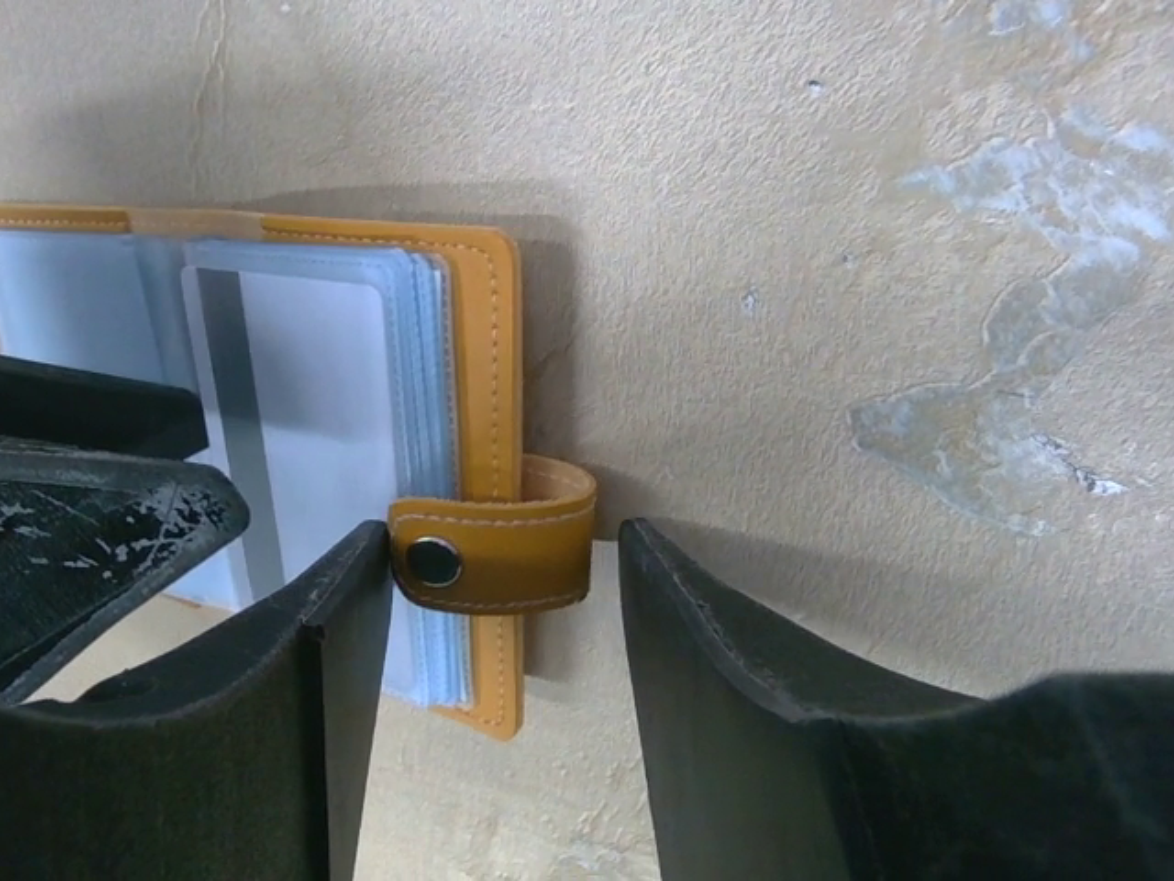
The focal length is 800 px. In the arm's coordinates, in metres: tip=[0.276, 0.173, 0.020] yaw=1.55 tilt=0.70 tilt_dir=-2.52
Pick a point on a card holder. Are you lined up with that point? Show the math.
Card holder: pixel (507, 533)
Where the gripper would land if lowered vertically: (505, 535)
Error right in the picture ≈ 0.007 m
Error up in the picture ≈ 0.007 m
Picture right, in the arm's axes = (cos(yaw), sin(yaw)) = (cos(1.55), sin(1.55)) = (0.021, 1.000)
Picture up, in the arm's axes = (-sin(yaw), cos(yaw)) = (-1.000, 0.021)
Move = error right × picture right + error up × picture up = 0.007 × (0.021, 1.000) + 0.007 × (-1.000, 0.021) = (-0.007, 0.007) m
Target = tip + move = (0.276, 0.173) + (-0.007, 0.007) = (0.269, 0.180) m
Length of the move = √((-0.007)² + 0.007²) = 0.010 m
Lined up (within 0.02 m)? 0.010 < 0.02, so yes
